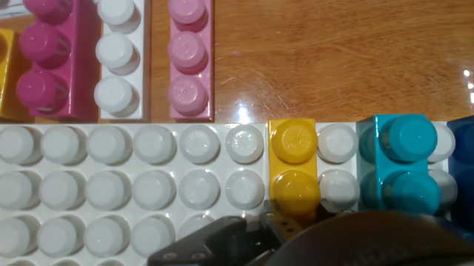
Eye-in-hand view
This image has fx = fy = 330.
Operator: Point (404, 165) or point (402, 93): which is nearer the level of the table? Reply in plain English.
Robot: Of point (404, 165) and point (402, 93), point (402, 93) is lower.
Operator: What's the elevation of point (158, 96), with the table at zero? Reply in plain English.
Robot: Point (158, 96) is 0 millimetres above the table.
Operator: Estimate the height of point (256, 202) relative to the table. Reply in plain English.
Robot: Measured up from the table, point (256, 202) is at 32 millimetres.
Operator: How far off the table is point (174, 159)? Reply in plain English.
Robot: Relative to the table, the height of point (174, 159) is 23 millimetres.
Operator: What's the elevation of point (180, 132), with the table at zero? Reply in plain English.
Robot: Measured up from the table, point (180, 132) is at 24 millimetres.
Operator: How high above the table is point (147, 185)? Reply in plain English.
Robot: Relative to the table, the height of point (147, 185) is 34 millimetres.
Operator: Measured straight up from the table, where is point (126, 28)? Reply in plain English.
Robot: Point (126, 28) is 27 millimetres above the table.
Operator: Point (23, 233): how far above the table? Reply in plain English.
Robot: Point (23, 233) is 35 millimetres above the table.
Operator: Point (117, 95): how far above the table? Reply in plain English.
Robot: Measured up from the table, point (117, 95) is at 40 millimetres.
